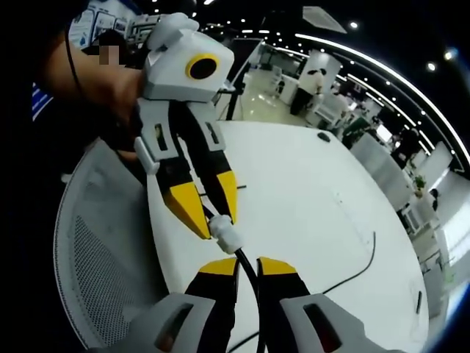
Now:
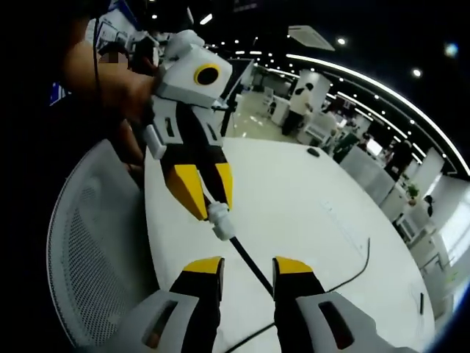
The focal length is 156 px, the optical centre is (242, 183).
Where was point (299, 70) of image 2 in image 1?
[309, 50]
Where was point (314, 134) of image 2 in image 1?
[324, 115]
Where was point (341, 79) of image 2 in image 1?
[351, 62]
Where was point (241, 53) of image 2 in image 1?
[249, 32]
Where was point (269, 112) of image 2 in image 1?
[278, 91]
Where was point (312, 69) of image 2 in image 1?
[322, 50]
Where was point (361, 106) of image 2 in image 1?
[372, 90]
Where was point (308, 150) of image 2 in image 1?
[318, 134]
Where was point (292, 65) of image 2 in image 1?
[301, 44]
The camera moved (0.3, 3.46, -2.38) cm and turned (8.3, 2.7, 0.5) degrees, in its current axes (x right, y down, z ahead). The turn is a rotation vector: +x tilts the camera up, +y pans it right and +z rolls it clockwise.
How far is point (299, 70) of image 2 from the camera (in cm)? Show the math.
Match in image 1: (309, 50)
Lens distortion: too large to triangulate
Depth by eye ≈ 449.8 cm
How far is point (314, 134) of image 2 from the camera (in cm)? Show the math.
Match in image 1: (324, 115)
Lens distortion: too large to triangulate
Depth by eye ≈ 270.2 cm
